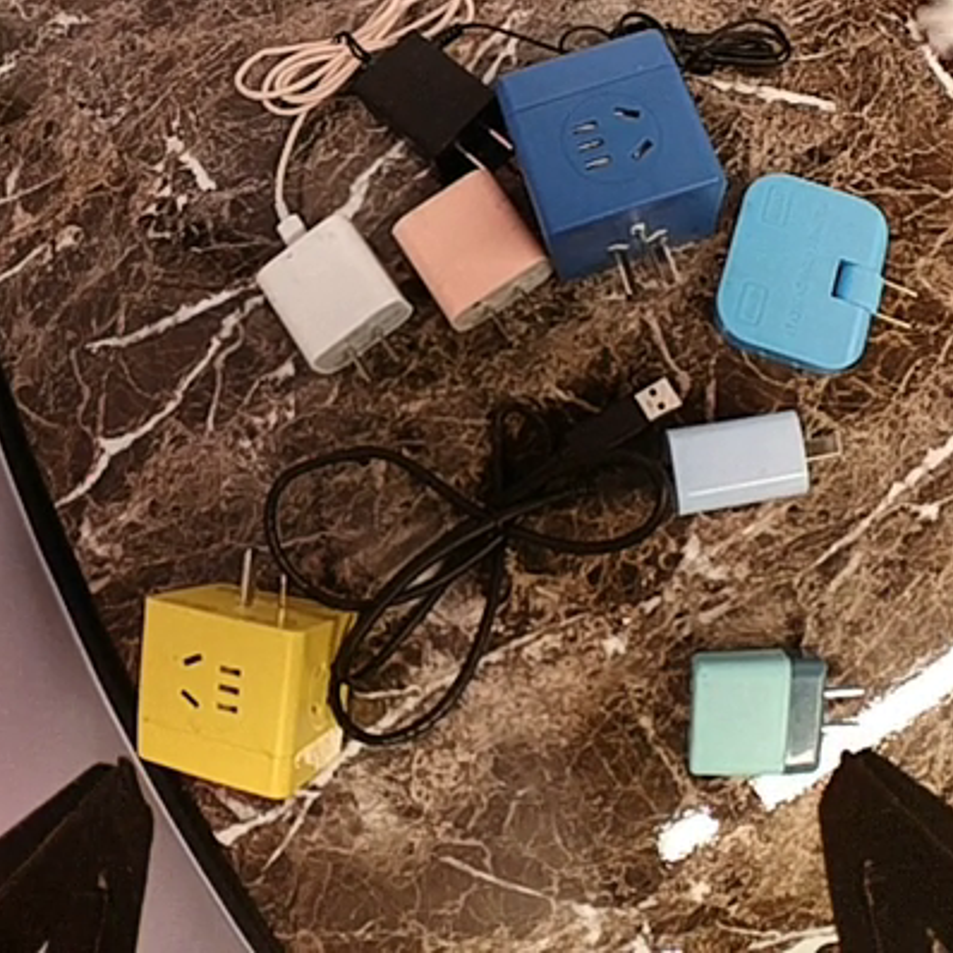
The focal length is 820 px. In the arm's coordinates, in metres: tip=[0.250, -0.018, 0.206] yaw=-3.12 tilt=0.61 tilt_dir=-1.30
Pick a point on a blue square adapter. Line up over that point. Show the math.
Blue square adapter: pixel (614, 149)
Where the gripper would land: (579, 623)
Error right in the image: about 0.020 m
Error up in the image: about 0.149 m
Image right, in the arm's axes = (cos(yaw), sin(yaw)) = (cos(-3.12), sin(-3.12)) = (-1.000, -0.022)
Image up, in the arm's axes = (-sin(yaw), cos(yaw)) = (0.022, -1.000)
Move = error right * image right + error up * image up = 0.020 * (-1.000, -0.022) + 0.149 * (0.022, -1.000) = (-0.017, -0.149) m
New position = tip + move = (0.250, -0.018) + (-0.017, -0.149) = (0.233, -0.167) m
Length of the move = sqrt((-0.017)^2 + (-0.149)^2) = 0.150 m
Lined up to begin with (within 0.02 m)? 0.150 >= 0.02, so no
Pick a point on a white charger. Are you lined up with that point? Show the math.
White charger: pixel (326, 283)
Where the gripper would land: (579, 623)
Error right in the image: about -0.084 m
Error up in the image: about 0.123 m
Image right, in the arm's axes = (cos(yaw), sin(yaw)) = (cos(-3.12), sin(-3.12)) = (-1.000, -0.022)
Image up, in the arm's axes = (-sin(yaw), cos(yaw)) = (0.022, -1.000)
Move = error right * image right + error up * image up = -0.084 * (-1.000, -0.022) + 0.123 * (0.022, -1.000) = (0.087, -0.121) m
New position = tip + move = (0.250, -0.018) + (0.087, -0.121) = (0.337, -0.139) m
Length of the move = sqrt(0.087^2 + (-0.121)^2) = 0.149 m
Lined up (within 0.02 m)? 0.149 >= 0.02, so no
